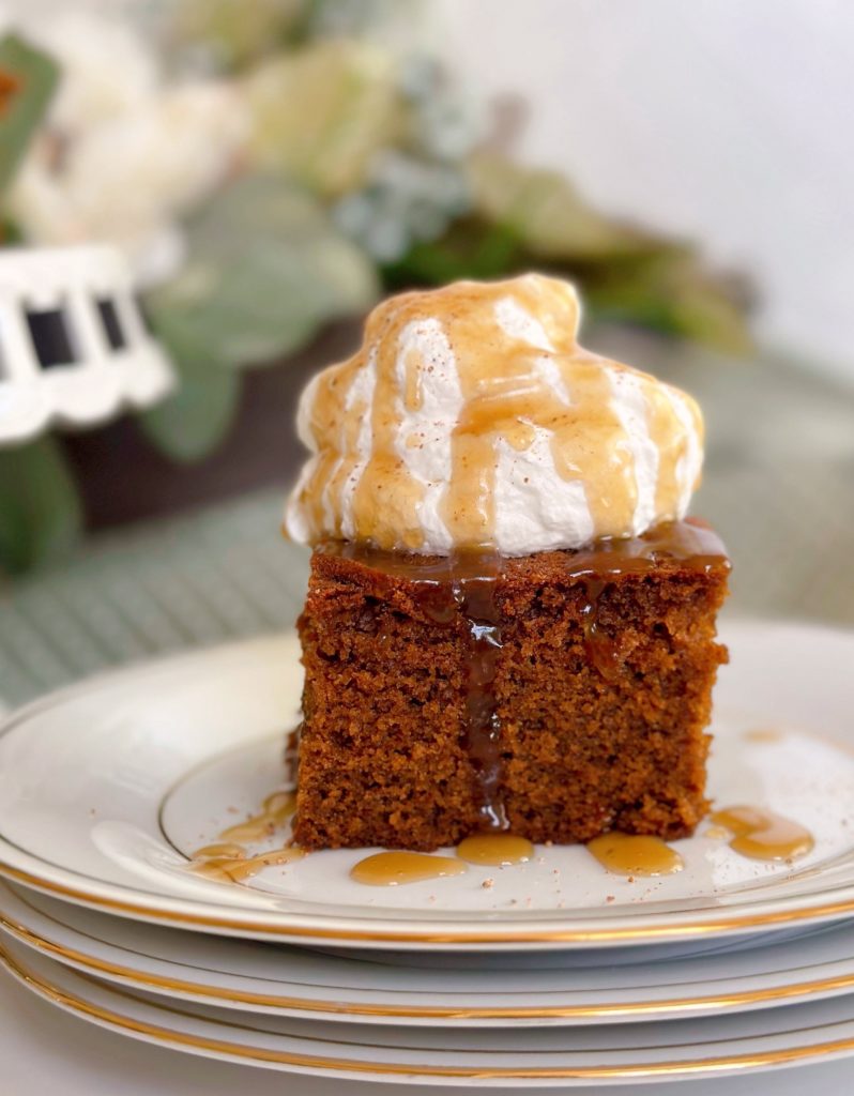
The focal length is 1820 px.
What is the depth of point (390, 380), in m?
0.294
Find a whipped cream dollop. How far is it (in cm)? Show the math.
Position in the image: (489, 428)
Edge pixels: (299, 428), (700, 428)
Apparent span = 700 - 299 = 401 px
True span ≈ 6.4 cm
Distance from the camera = focal length × true span / apparent span = 1820 × 6.4 / 401 = 29.0 cm
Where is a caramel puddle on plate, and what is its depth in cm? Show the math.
Position in the image: (403, 868)
Edge pixels: (350, 871), (463, 865)
Apparent span = √((463 - 350)² + (871 - 865)²) = 113 px
True span ≈ 1.8 cm
Distance from the camera = focal length × true span / apparent span = 1820 × 1.8 / 113 = 29.0 cm
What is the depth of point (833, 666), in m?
0.354
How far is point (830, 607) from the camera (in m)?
0.469
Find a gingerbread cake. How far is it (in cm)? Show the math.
Position in the image: (488, 612)
Edge pixels: (479, 284), (514, 832)
Apparent span = √((514 - 479)² + (832 - 284)²) = 549 px
True span ≈ 8.8 cm
Distance from the camera = focal length × true span / apparent span = 1820 × 8.8 / 549 = 29.2 cm
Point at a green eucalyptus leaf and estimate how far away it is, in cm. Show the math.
Position in the image: (259, 277)
Edge pixels: (155, 328), (342, 236)
Apparent span = √((342 - 155)² + (328 - 236)²) = 208 px
True span ≈ 4.6 cm
Distance from the camera = focal length × true span / apparent span = 1820 × 4.6 / 208 = 40.2 cm
